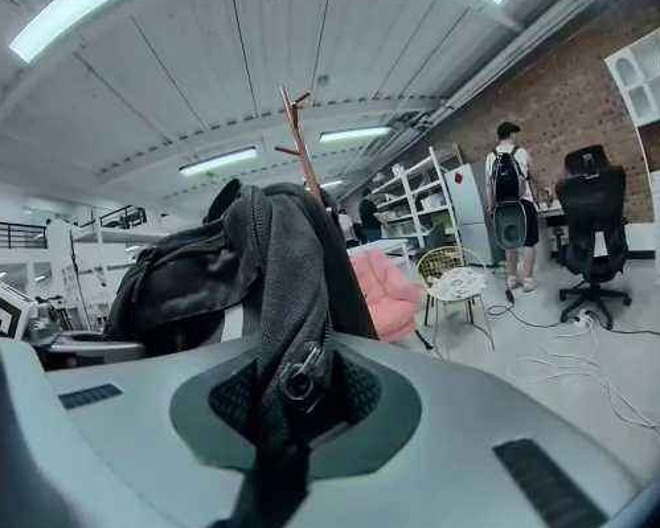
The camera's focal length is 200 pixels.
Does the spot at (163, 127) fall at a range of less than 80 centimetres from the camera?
Nope.
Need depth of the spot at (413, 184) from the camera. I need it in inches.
176.5 inches from the camera.
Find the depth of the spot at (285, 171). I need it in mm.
4493 millimetres, roughly.
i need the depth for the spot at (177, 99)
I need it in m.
About 1.329 metres from the camera.
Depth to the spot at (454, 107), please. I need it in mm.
2457 millimetres or so.
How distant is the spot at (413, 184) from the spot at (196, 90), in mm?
Looks like 4664 millimetres.
